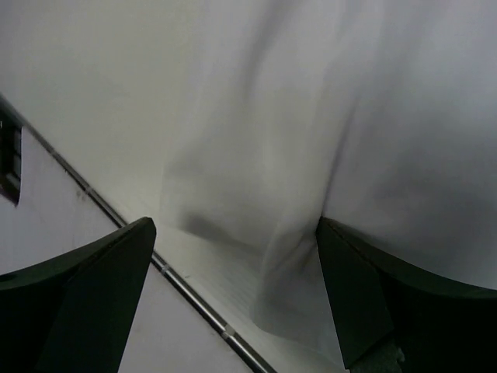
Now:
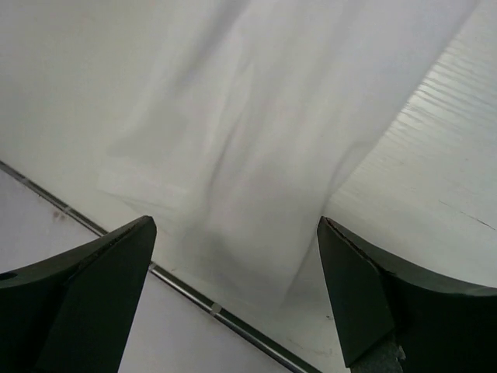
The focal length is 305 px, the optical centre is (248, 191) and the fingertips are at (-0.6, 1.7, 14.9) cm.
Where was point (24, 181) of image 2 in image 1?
[54, 154]
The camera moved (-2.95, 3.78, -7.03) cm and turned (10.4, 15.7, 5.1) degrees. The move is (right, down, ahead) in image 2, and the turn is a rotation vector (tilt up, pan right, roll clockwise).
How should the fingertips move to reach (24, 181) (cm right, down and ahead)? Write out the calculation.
Match in image 1: (54, 154)
Lens distortion: small
With the camera's turn undone = (54, 154) rotated by (-10.4, -15.7, -5.1) degrees = (-93, 234)
Shift in x = -93 - 24 = -117 px
Pixels from centre = -93 - 248 = -341 px
Depth = (focal length * move right - pixels from centre * move ahead) / shift = (305 * (-2.95) - (-341) * (-7.03)) / (-117) = (-899.75 - 2397.23) / (-117) = -3296.98 / (-117) = 28.2 cm
Right of the camera: about -21.0 cm
Down from the camera: about -0.9 cm
Offset = (right, down, depth) - fingertips = (-21.0, -0.9, 28.2) - (-0.6, 1.7, 14.9) = (-20.4, -2.6, 13.3) cm
Would the fingertips close on that exact spot? no
